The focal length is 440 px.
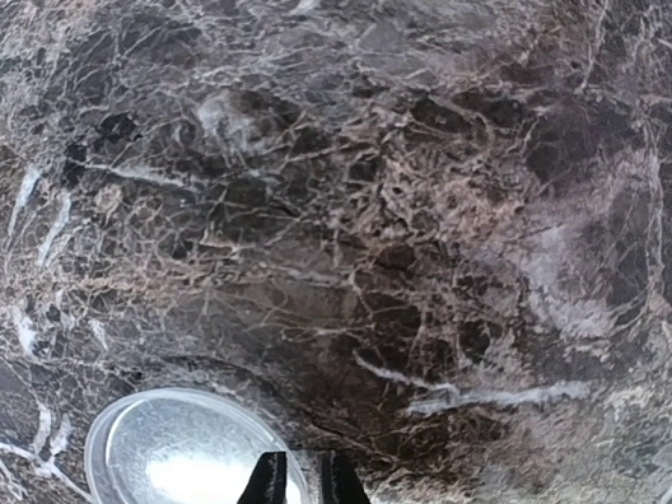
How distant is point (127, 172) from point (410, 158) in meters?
0.070

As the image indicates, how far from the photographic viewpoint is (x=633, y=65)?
0.286 ft

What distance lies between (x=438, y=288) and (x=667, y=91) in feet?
0.269

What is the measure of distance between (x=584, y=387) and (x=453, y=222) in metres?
0.055

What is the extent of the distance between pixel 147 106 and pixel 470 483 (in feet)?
0.419

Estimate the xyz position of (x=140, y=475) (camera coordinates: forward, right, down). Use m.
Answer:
(0.107, -0.056, 0.066)

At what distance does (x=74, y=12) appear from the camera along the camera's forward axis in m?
0.099

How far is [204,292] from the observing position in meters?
0.102

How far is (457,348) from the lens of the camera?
3.82 inches

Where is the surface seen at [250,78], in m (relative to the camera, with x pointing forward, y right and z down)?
(0.097, -0.020, -0.041)

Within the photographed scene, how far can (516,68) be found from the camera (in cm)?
9.1

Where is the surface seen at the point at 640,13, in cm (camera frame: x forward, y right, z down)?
(8.5, 8.3, -6.3)

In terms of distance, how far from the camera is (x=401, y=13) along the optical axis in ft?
0.302

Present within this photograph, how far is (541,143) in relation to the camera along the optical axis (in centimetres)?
9.1

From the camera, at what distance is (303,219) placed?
0.098m

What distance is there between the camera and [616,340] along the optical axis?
3.66 inches

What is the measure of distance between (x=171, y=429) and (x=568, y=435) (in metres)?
0.105

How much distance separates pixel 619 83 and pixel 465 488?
109mm
